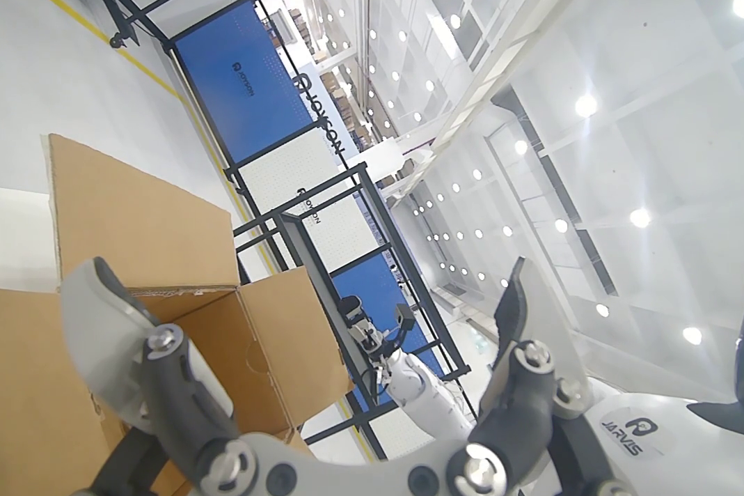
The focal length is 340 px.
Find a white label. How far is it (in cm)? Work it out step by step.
Pixel: (643, 438)
Endpoints: (608, 412), (665, 454)
Size in pixels = sqrt((665 - 608)^2 + (454 - 412)^2) = 71 px
Actual size: about 8.3 cm
Distance = focal length * actual size / size in pixels = 340 * 8.3 / 71 = 39.7 cm
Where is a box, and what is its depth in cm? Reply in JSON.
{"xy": [19, 432], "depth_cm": 14.7}
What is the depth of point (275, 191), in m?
3.284
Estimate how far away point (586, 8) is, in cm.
416.0
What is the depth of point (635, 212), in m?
4.722
